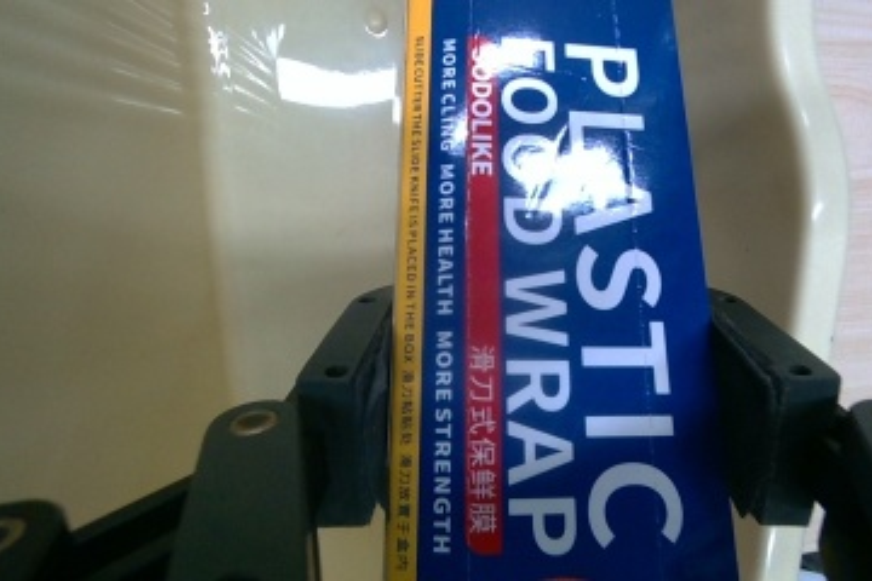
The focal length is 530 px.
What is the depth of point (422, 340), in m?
0.081
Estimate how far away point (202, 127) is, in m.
0.197
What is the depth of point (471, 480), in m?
0.077
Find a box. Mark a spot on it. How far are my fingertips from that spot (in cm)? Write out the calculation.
Where the fingertips would meet: pixel (537, 320), depth ≈ 11.2 cm
Box: pixel (555, 463), depth ≈ 7.9 cm
Ahead = object depth - fingertip depth = 7.9 - 11.2 = -3.3 cm
Right of the fingertips ≈ 0.0 cm
Down from the fingertips ≈ 1.9 cm
Distance = √(ahead² + right² + down²) = √((-3.3)² + 0.0² + 1.9²) = 3.8 cm
